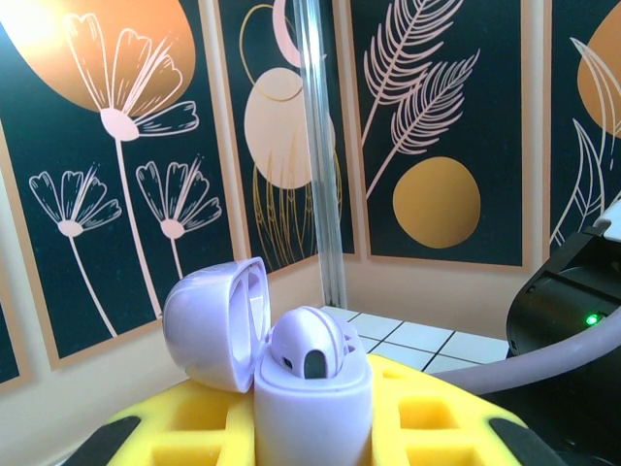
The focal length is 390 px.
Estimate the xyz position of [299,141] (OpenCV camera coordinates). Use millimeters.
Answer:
(-21, -207, 848)

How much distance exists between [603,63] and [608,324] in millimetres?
595

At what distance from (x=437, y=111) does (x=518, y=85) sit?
0.139 m

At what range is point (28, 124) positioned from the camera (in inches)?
18.12

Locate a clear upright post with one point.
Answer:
[321,146]

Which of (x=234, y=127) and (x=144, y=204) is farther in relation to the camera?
(x=234, y=127)

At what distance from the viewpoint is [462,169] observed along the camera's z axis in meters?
0.709

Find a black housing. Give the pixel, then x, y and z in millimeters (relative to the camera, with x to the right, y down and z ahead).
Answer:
[568, 291], at (114, 25, 166)

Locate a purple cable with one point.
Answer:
[543, 364]

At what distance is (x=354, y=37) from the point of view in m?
0.783

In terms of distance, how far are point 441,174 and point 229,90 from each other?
1.397 ft

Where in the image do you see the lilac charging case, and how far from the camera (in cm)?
[310, 398], 5.6 cm

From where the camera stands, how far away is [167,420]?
62 mm

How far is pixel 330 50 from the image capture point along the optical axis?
82.3 cm

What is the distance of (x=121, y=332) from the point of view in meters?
0.556

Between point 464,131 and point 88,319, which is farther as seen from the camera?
point 464,131

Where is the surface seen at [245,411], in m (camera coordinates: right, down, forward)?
(-0.011, 0.030, 0.064)

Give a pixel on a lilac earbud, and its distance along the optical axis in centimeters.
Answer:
[309,342], 6.2 centimeters

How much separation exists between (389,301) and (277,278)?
26.1cm

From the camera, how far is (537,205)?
25.39 inches

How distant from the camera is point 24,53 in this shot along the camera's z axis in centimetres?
45.5

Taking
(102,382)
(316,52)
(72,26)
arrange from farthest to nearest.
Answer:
(316,52), (102,382), (72,26)
